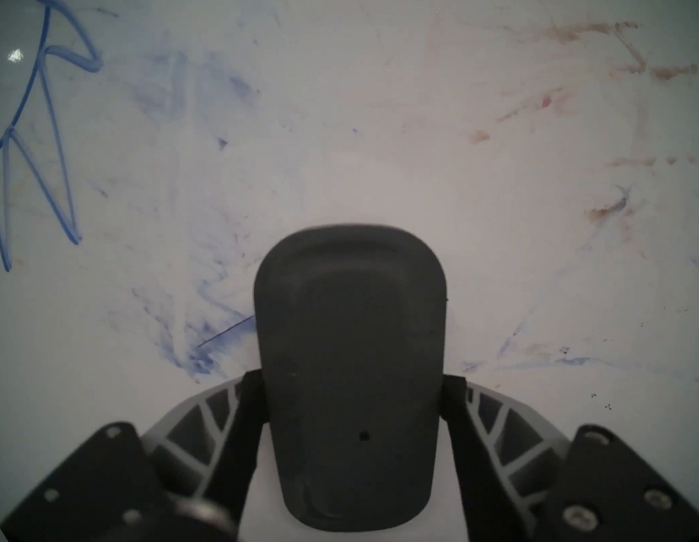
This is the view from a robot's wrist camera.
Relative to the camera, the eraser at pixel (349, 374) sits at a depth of 10.1 centimeters.
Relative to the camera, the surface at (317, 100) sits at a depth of 10.3 centimeters.
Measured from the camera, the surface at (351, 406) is 10.3 centimeters away.
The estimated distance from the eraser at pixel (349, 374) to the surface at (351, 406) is 1.1 centimeters.
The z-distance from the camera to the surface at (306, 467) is 10.9 centimeters.
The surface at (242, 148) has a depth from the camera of 10.7 centimeters.
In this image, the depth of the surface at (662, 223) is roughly 11.3 centimeters.
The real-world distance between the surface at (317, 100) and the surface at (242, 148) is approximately 2.9 centimeters.
